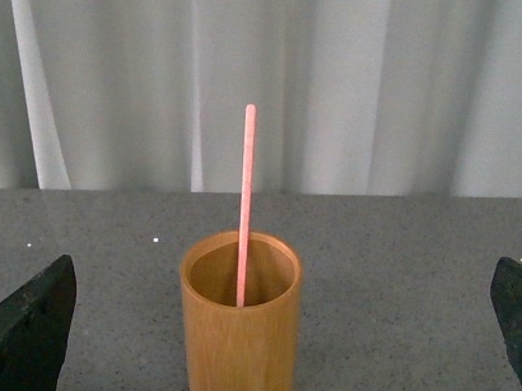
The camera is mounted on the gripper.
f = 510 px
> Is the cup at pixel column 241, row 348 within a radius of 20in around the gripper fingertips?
Yes
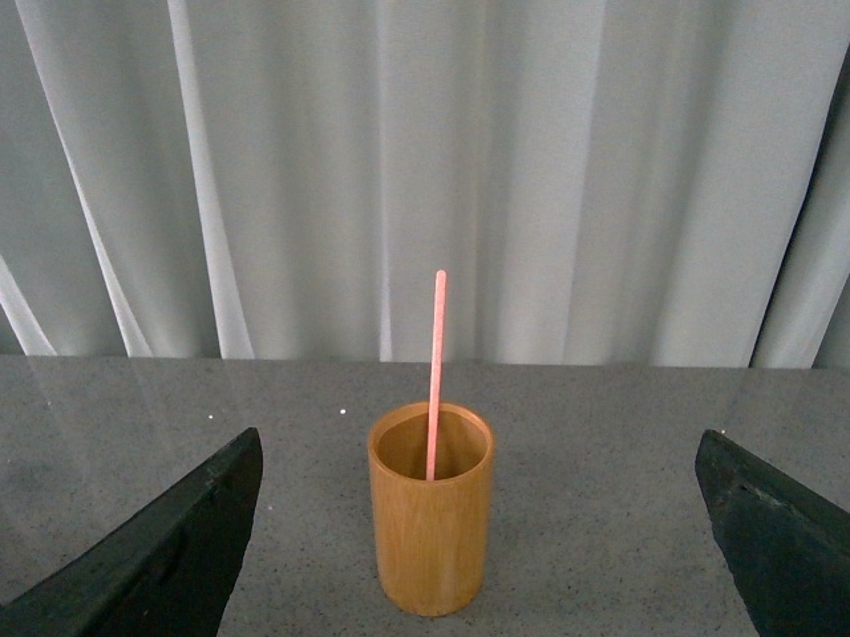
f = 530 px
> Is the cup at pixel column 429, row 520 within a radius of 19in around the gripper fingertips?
Yes
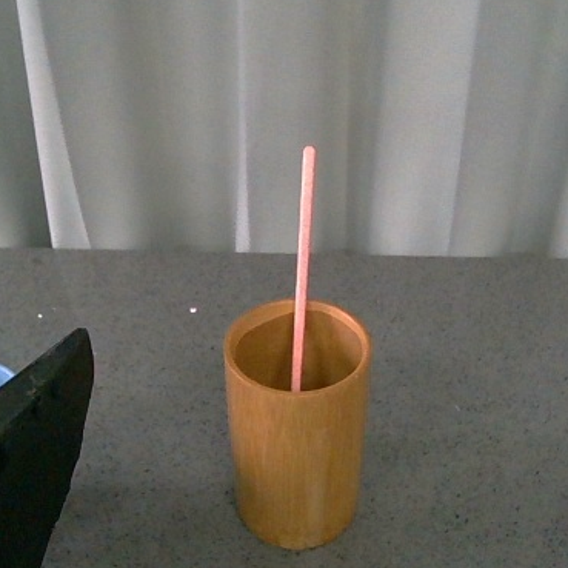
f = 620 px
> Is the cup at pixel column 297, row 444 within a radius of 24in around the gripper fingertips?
Yes
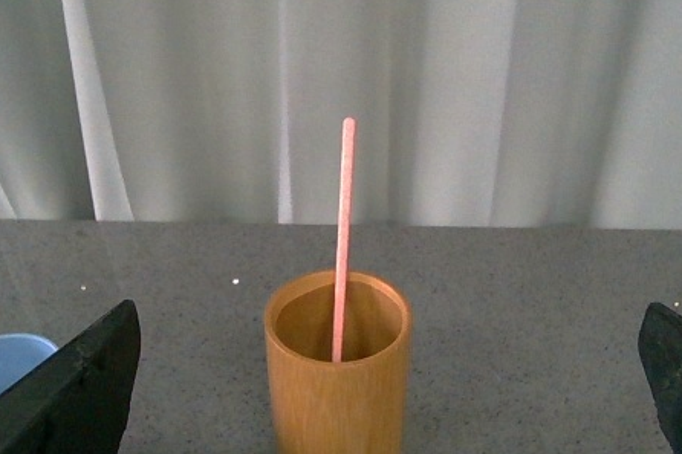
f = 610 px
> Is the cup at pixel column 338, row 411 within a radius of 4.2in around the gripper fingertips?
No
